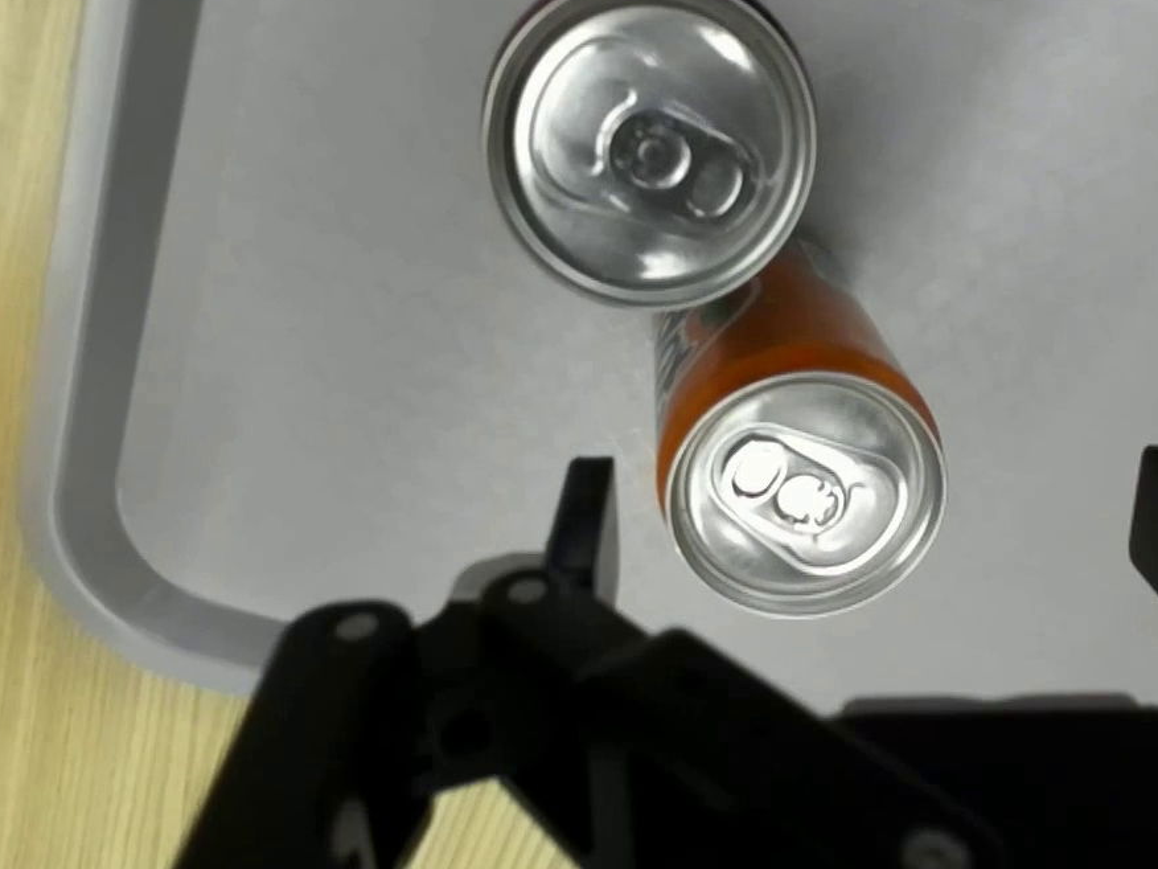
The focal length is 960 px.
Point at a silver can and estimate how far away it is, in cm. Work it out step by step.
Pixel: (648, 119)
Edges: (484, 137), (816, 137)
Size in the image = 816 - 484 = 332 px
Actual size ≈ 5.4 cm
Depth = focal length × actual size / size in the image = 960 × 5.4 / 332 = 15.6 cm
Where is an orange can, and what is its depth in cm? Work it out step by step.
Pixel: (800, 456)
Edges: (664, 514), (907, 378)
Size in the image = √((907 - 664)² + (514 - 378)²) = 278 px
Actual size ≈ 5.3 cm
Depth = focal length × actual size / size in the image = 960 × 5.3 / 278 = 18.3 cm
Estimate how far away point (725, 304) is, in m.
0.212
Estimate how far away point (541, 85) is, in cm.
15.2
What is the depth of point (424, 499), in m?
0.296
